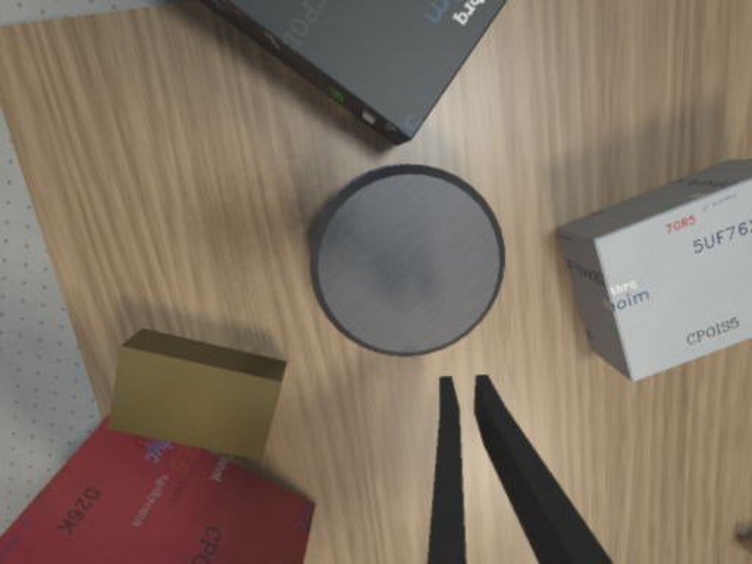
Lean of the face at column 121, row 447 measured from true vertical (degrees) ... 11
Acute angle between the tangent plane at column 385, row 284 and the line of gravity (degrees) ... 90
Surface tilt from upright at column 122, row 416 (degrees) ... 90
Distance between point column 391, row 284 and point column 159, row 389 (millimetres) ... 121
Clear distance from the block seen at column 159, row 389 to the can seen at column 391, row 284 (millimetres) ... 40
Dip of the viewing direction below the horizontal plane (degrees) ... 75
